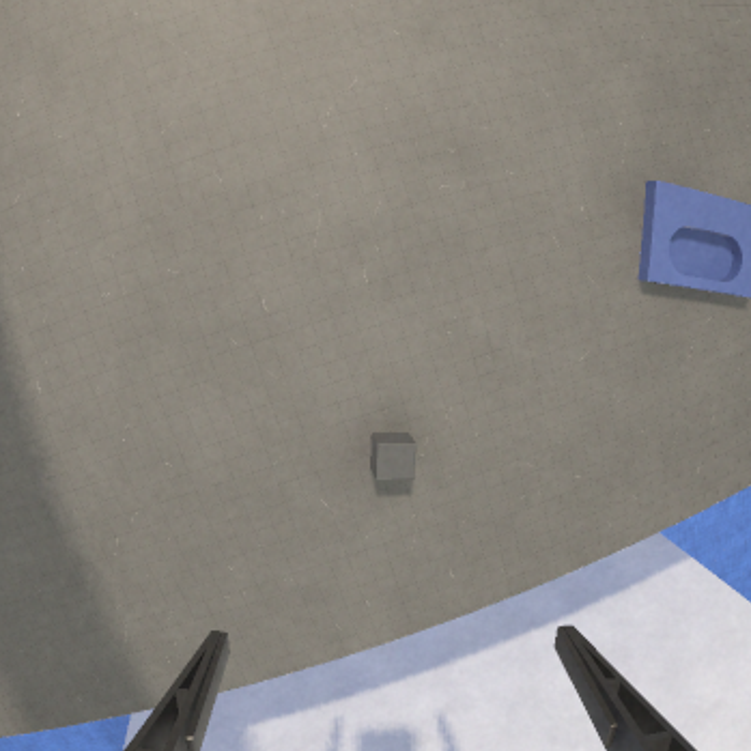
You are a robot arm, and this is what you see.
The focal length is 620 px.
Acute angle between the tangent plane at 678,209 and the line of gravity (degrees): 90
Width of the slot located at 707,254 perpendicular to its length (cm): 2.9
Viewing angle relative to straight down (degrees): 15
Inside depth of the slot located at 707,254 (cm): 1.0
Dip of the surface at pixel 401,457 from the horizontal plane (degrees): 0
